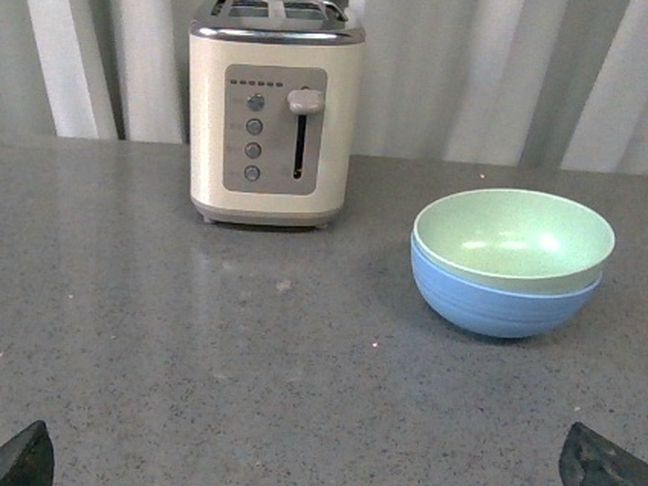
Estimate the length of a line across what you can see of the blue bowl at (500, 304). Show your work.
True size ≈ 10.9 cm
Edges: (414, 279), (574, 312)
Size in the image = sqrt((574 - 414)^2 + (312 - 279)^2) = 163 px
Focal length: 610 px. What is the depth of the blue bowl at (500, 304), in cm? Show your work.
Distance = focal length * true size / size in the image = 610 * 10.9 / 163 = 40.8 cm
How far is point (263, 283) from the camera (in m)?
0.506
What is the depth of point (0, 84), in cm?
79.8
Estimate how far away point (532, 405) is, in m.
0.388
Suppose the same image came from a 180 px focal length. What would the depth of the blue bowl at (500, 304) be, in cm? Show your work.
Distance = focal length * true size / size in the image = 180 * 10.9 / 163 = 12.0 cm
